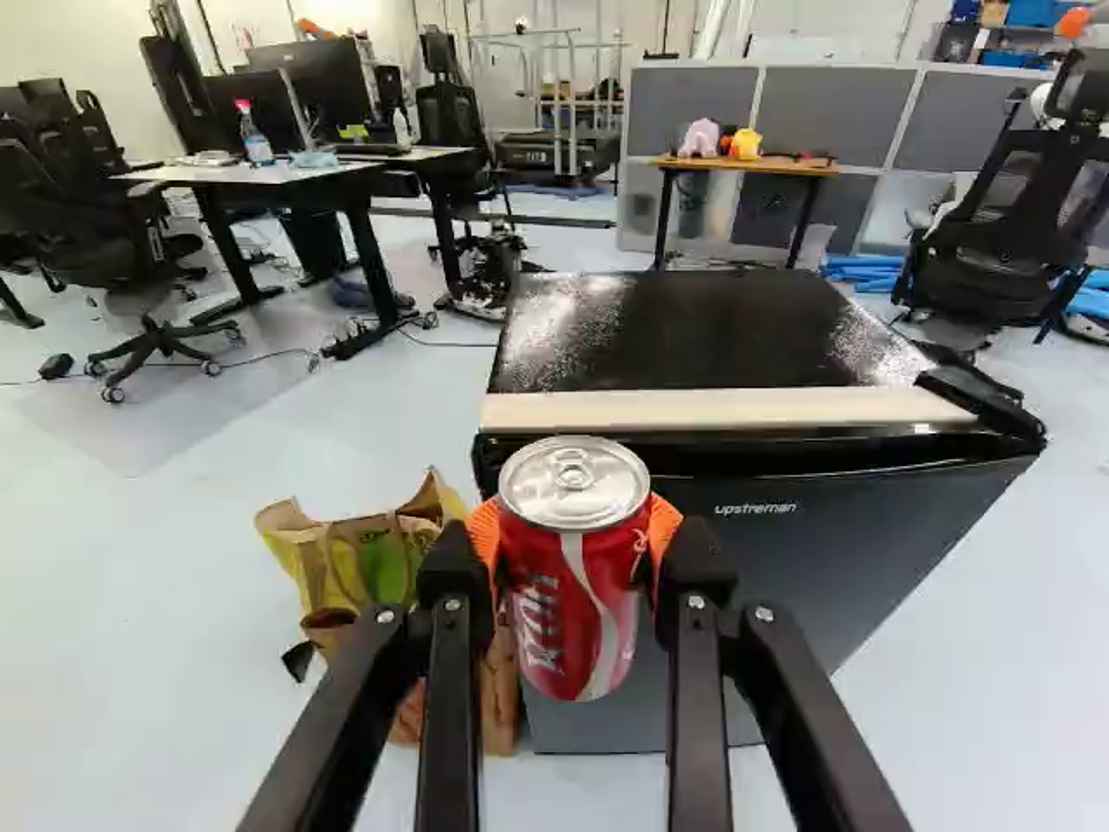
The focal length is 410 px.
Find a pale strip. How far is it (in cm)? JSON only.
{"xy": [728, 409], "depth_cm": 36.2}
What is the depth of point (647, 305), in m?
0.540
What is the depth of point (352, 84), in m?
1.811
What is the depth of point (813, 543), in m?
0.387
